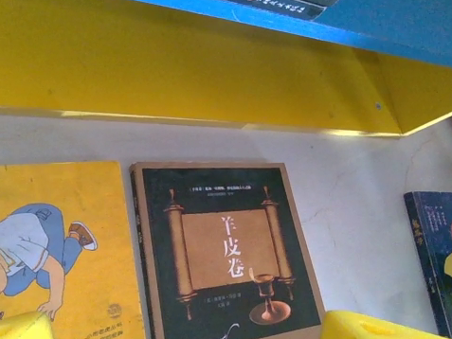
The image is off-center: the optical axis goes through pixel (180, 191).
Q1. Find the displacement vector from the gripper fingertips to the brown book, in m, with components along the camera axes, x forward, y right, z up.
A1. (0.191, 0.040, -0.054)

